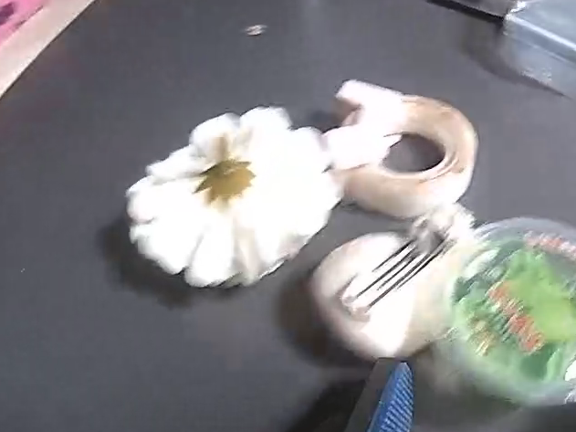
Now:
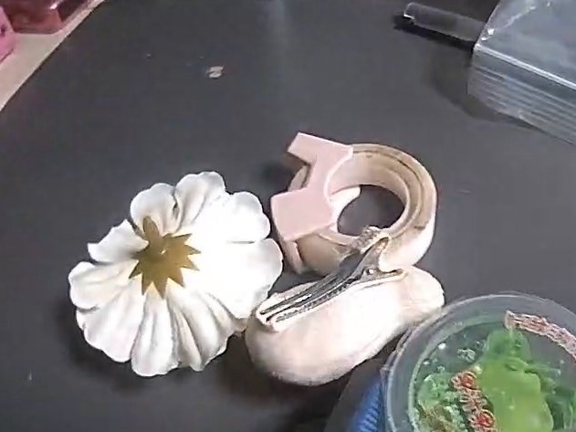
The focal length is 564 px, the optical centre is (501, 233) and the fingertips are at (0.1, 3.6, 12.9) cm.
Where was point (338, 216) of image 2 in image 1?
[383, 156]
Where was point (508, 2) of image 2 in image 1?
out of view
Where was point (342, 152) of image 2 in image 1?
[390, 99]
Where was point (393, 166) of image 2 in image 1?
[435, 117]
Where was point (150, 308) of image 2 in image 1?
[210, 223]
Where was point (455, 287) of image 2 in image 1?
[490, 215]
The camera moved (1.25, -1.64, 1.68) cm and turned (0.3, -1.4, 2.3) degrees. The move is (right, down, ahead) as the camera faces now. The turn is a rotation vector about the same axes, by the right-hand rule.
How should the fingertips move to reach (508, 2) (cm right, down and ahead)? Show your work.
In image 1: out of view, so can't triangulate
Estimated depth ≈ 18.5 cm
Right of the camera ≈ 0.3 cm
Down from the camera ≈ -8.1 cm
Offset = (right, down, depth) - fingertips = (0.3, -8.1, 18.5) - (0.1, 3.6, 12.9) = (0.2, -11.7, 5.6) cm
Between the fingers? no
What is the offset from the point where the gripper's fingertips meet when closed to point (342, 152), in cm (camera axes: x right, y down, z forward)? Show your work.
In image 1: (390, 99)
Lens distortion: small
Corrected for the turn = (390, 99) rotated by (-0.3, 1.4, -2.3) degrees = (399, 107)
Shift in x = 399 - 342 = 57 px
Pixels from centre = 399 - 501 = -102 px
Depth = (focal length · move right - pixels from centre · move ahead) / shift = (564 · 1.25 - (-102) · 1.68) / 57 = (705 - (-171.36)) / 57 = 876.36 / 57 = 15.4 cm
Right of the camera ≈ -4.5 cm
Down from the camera ≈ -2.3 cm
Offset = (right, down, depth) - fingertips = (-4.5, -2.3, 15.4) - (0.1, 3.6, 12.9) = (-4.6, -5.9, 2.5) cm
Between the fingers? no
